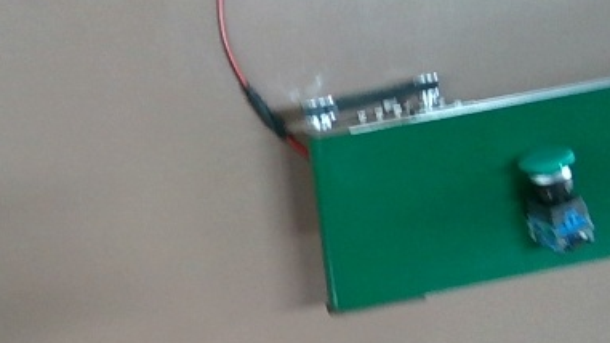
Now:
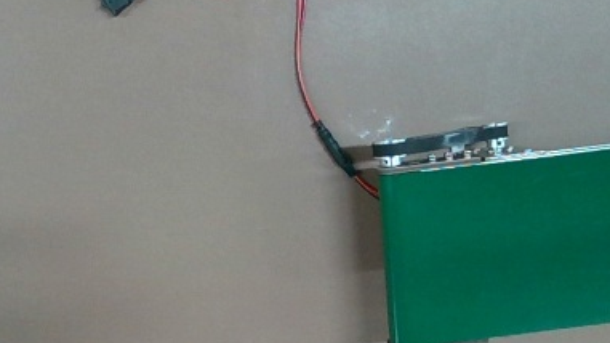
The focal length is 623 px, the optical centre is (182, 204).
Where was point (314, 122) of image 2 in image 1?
[242, 85]
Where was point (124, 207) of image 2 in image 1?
[50, 185]
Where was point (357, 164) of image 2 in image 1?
[289, 125]
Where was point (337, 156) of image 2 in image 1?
[267, 119]
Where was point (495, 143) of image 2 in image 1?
[426, 96]
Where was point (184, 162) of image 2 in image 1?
[110, 134]
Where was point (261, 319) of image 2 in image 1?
[201, 290]
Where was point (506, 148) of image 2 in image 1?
[437, 101]
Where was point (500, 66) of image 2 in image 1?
[429, 17]
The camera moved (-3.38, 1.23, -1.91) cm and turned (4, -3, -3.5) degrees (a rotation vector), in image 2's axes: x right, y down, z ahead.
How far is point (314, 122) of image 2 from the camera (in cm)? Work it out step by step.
Same point in image 1: (242, 85)
Lens distortion: small
Corrected for the turn = (242, 85) rotated by (-4, 3, 3.5) degrees = (280, 134)
Shift in x = 280 - 314 = -34 px
Pixels from centre = 280 - 182 = 98 px
Depth = (focal length * move right - pixels from centre * move ahead) / shift = (623 * (-3.38) - 98 * (-1.91)) / (-34) = (-2105.74 - (-187.18)) / (-34) = -1918.56 / (-34) = 56.4 cm
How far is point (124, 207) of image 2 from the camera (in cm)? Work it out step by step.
Same point in image 1: (50, 185)
Lens distortion: small
Corrected for the turn = (50, 185) rotated by (-4, 3, 3.5) degrees = (84, 222)
Shift in x = 84 - 124 = -40 px
Pixels from centre = 84 - 182 = -98 px
Depth = (focal length * move right - pixels from centre * move ahead) / shift = (623 * (-3.38) - (-98) * (-1.91)) / (-40) = (-2105.74 - 187.18) / (-40) = -2292.92 / (-40) = 57.3 cm
